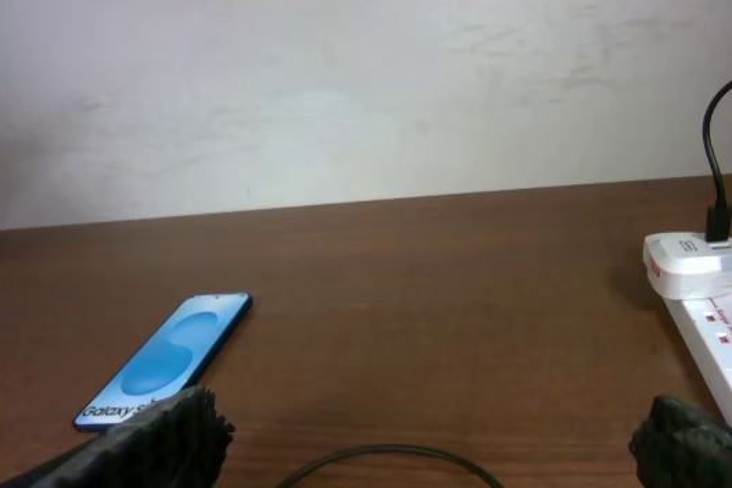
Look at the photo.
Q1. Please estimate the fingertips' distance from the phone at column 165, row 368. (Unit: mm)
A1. 356mm, roughly.

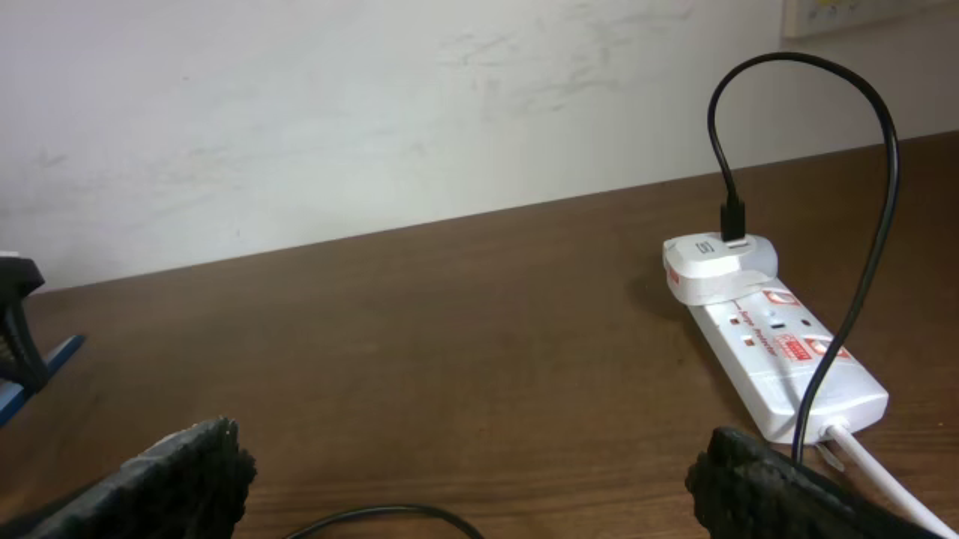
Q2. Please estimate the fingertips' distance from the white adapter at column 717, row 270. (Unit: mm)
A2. 290mm, roughly.

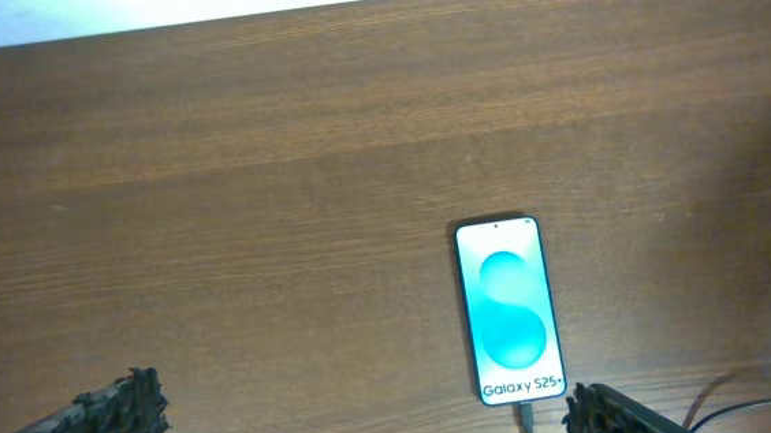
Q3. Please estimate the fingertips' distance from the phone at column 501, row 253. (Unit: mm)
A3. 321mm, roughly.

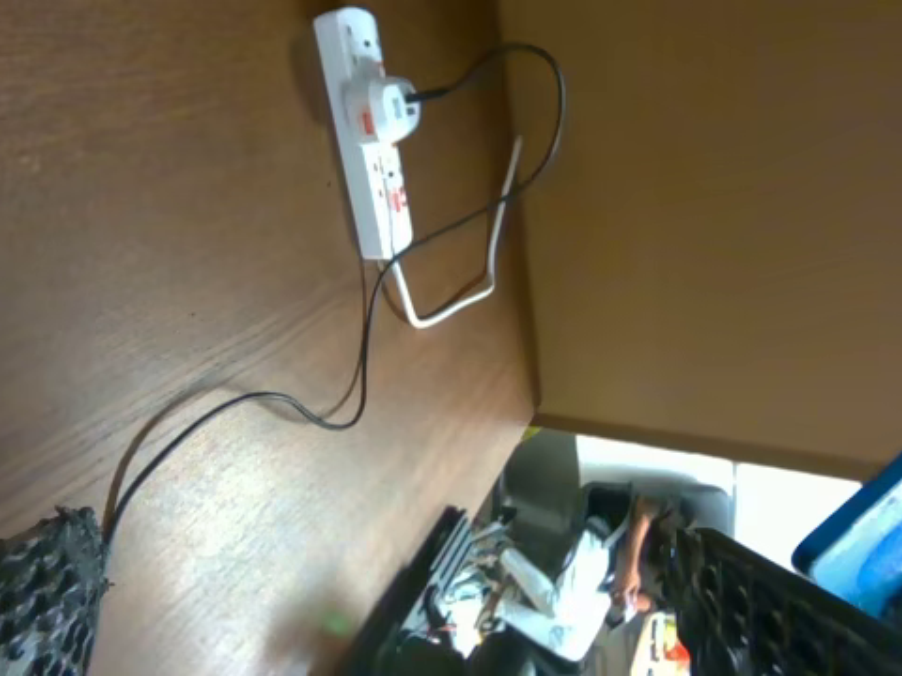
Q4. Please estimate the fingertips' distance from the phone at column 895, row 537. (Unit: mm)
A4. 229mm, roughly.

